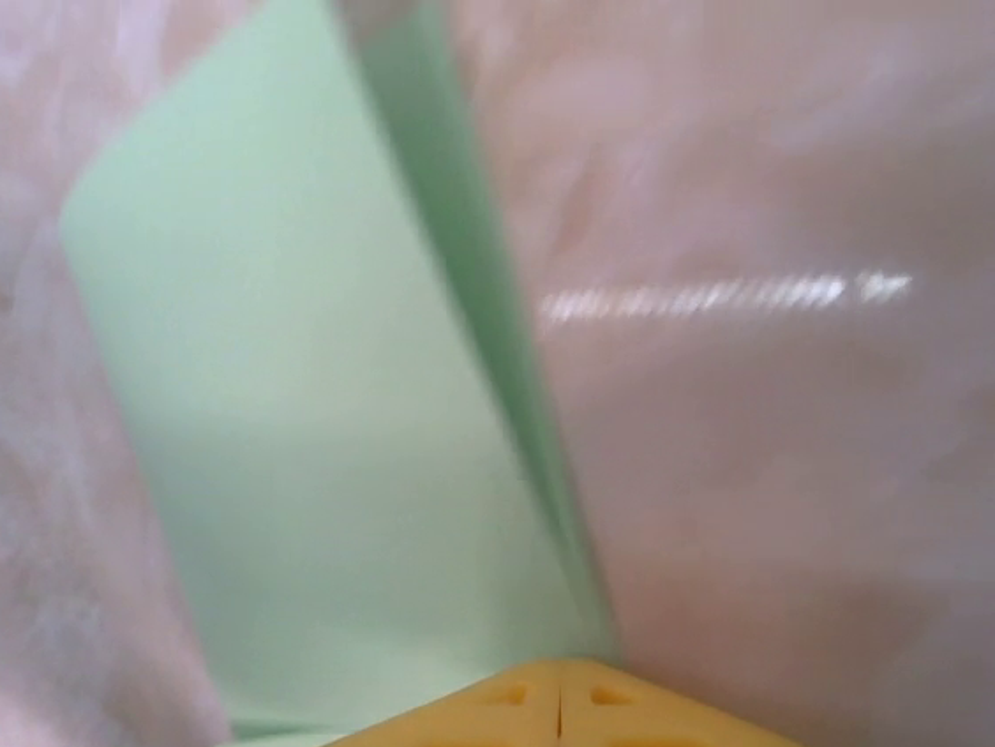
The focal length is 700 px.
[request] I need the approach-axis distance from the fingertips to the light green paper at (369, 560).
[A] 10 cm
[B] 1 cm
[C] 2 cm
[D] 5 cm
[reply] [C] 2 cm
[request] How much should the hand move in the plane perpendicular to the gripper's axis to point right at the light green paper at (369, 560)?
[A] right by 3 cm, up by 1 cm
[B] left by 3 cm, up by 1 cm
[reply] [B] left by 3 cm, up by 1 cm
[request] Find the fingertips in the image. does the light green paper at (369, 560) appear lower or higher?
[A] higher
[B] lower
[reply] [A] higher
